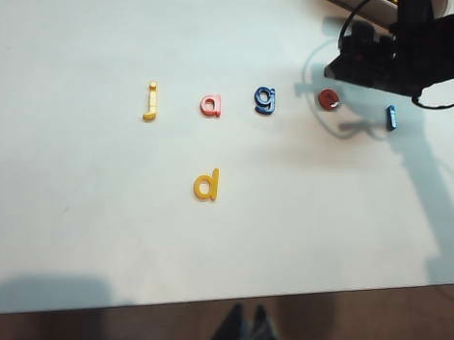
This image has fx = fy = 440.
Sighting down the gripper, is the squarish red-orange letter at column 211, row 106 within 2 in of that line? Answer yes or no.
no
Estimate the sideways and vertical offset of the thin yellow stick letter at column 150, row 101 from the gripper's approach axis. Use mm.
Aligning the claw with the thin yellow stick letter at column 150, row 101 in the gripper's own frame takes 135 mm to the left and 96 mm down.
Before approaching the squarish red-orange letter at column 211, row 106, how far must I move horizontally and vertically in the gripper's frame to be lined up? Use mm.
It's 79 mm to the left and 109 mm down.
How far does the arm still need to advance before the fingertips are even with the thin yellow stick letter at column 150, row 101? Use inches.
That'd be 13.5 in.
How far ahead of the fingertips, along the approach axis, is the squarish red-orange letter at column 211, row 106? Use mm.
363 mm more.
